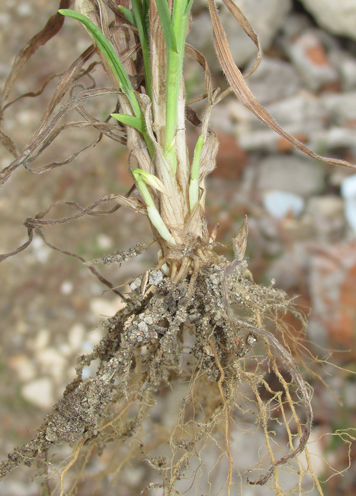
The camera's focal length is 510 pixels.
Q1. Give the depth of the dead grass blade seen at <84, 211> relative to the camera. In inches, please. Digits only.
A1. 5.6

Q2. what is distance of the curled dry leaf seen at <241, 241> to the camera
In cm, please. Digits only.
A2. 14.5

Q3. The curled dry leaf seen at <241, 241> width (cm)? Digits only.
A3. 0.4

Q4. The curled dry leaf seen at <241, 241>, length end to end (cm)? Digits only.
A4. 1.3

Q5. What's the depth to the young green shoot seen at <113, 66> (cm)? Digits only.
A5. 12.9

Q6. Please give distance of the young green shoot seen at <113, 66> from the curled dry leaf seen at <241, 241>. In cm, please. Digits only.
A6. 5.8

